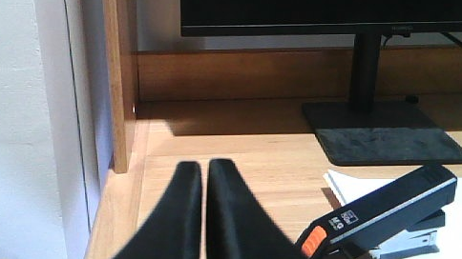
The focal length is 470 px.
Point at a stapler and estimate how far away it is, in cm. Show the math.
Location: (389, 224)
Edge pixels: (367, 194), (399, 258)
Apparent size = sqrt((399 - 367)**2 + (258 - 194)**2) = 72 px
Real size ~ 6.2 cm
Distance = focal length * real size / apparent size = 470 * 6.2 / 72 = 40.5 cm
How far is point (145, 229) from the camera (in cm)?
8.3
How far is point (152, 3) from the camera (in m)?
0.739
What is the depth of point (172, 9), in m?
0.747
